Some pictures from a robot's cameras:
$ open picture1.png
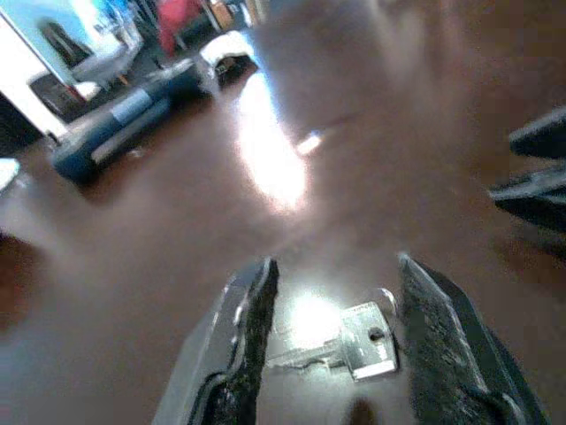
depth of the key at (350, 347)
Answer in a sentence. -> Along the camera's viewing axis, the key at (350, 347) is 13.0 centimetres out.
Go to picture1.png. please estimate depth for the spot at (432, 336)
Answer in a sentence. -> The z-distance from the camera to the spot at (432, 336) is 8.8 centimetres.
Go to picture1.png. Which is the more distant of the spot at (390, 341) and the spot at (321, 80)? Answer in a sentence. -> Of the spot at (390, 341) and the spot at (321, 80), the one farther from the camera is the spot at (321, 80).
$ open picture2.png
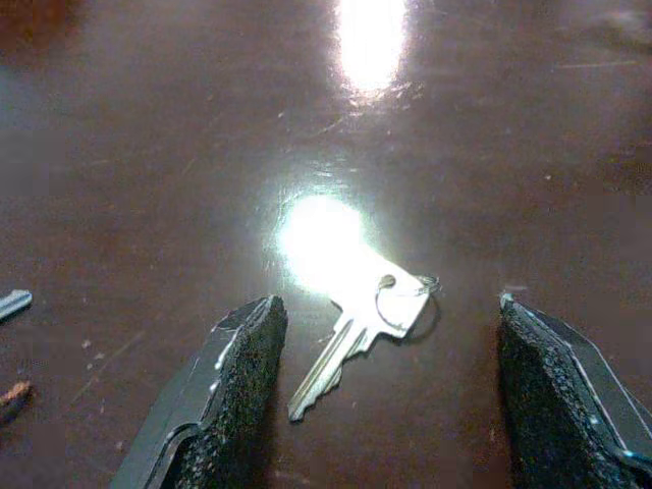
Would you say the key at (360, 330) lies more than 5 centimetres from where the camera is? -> yes
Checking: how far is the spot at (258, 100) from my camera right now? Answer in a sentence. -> The camera is separated from the spot at (258, 100) by 16.6 centimetres.
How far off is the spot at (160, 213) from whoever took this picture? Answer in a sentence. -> The spot at (160, 213) has a depth from the camera of 13.6 centimetres.
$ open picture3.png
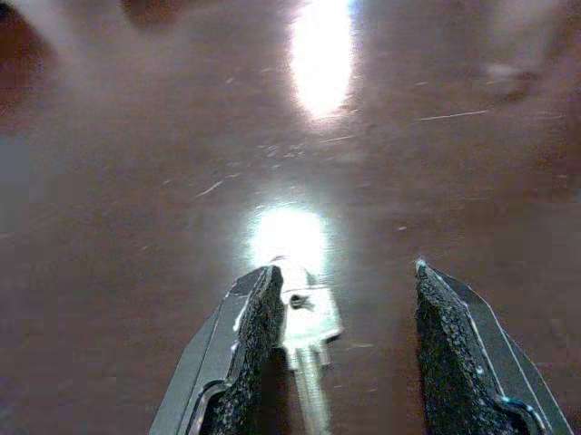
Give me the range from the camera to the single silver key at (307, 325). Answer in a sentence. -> Along the camera's viewing axis, the single silver key at (307, 325) is 11.4 centimetres out.
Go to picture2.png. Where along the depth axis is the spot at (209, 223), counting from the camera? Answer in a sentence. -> The spot at (209, 223) is at a depth of 13.4 centimetres.
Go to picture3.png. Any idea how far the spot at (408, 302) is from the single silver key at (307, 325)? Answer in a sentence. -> The real-world distance between the spot at (408, 302) and the single silver key at (307, 325) is approximately 3.3 centimetres.
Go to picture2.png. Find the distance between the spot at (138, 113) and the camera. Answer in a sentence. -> The spot at (138, 113) lies at roughly 16.2 centimetres from the camera.
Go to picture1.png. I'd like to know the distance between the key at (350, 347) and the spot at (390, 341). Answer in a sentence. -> In the real scene, the key at (350, 347) and the spot at (390, 341) are separated by 1.4 centimetres, point to point.
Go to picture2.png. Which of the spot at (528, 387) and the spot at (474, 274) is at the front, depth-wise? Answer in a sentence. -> Looking at the spot at (528, 387) and the spot at (474, 274), the camera sits closer to the spot at (528, 387).
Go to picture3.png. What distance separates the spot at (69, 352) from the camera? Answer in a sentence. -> From where the picture was taken, the spot at (69, 352) is about 11.7 centimetres away.
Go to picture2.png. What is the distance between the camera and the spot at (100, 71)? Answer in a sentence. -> The spot at (100, 71) lies at roughly 17.8 centimetres from the camera.
